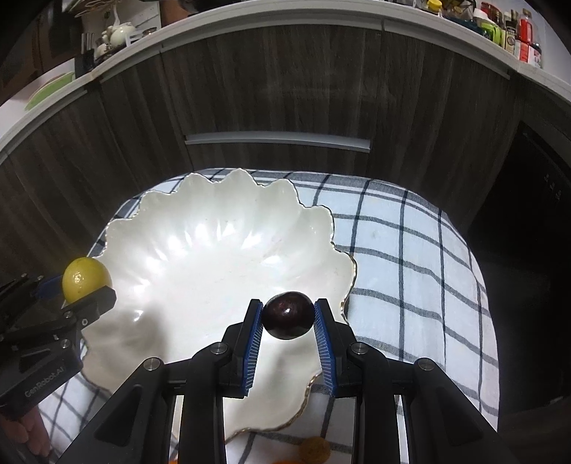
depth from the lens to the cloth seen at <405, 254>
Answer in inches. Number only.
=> 9.8
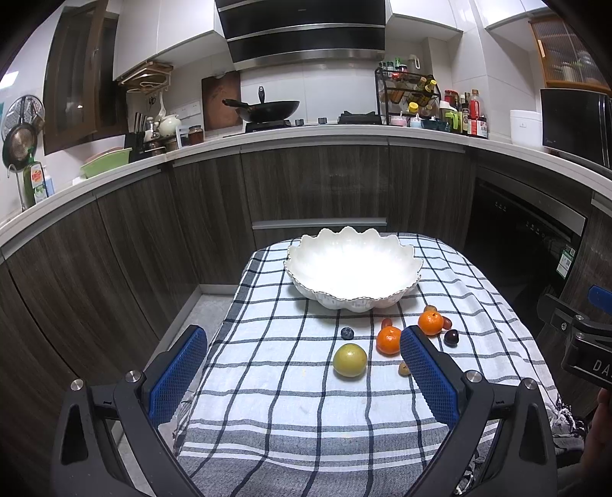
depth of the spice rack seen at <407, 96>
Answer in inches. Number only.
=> 38.8
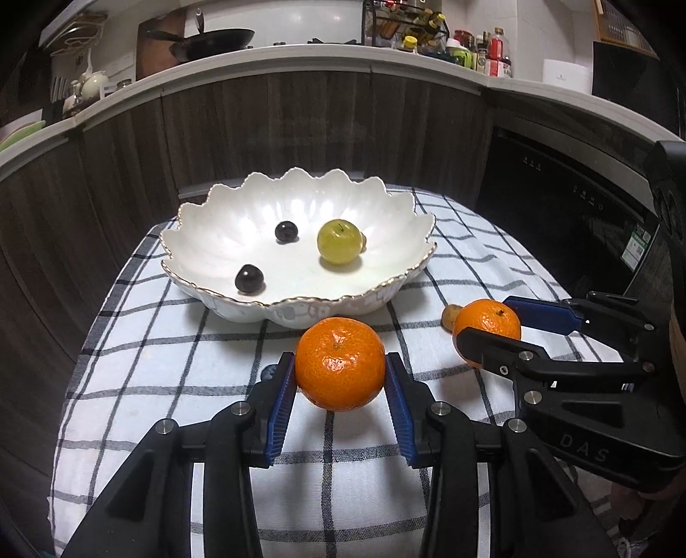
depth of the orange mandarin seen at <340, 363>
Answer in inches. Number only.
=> 4.1
